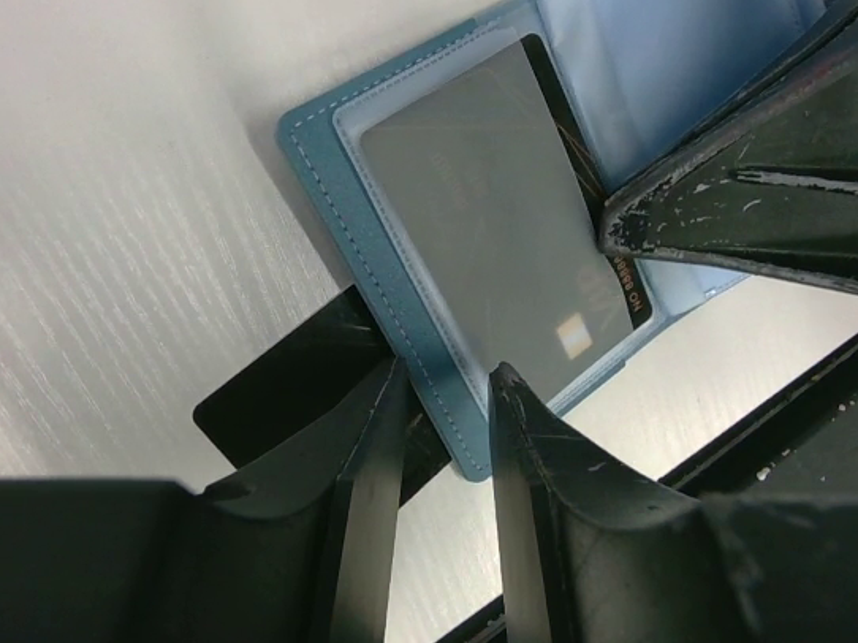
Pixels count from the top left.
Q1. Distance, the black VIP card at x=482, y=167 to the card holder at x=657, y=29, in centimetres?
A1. 6.5 centimetres

